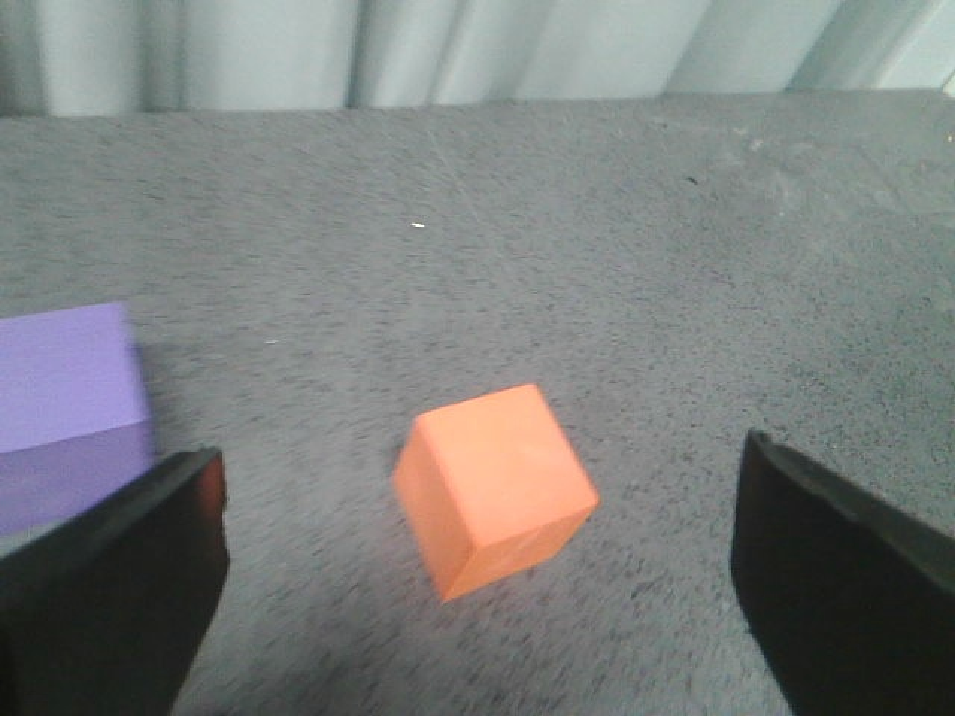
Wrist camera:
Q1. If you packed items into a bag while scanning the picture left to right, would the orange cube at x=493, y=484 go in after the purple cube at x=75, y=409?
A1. yes

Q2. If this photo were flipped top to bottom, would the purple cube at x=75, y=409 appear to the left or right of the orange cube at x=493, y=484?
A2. left

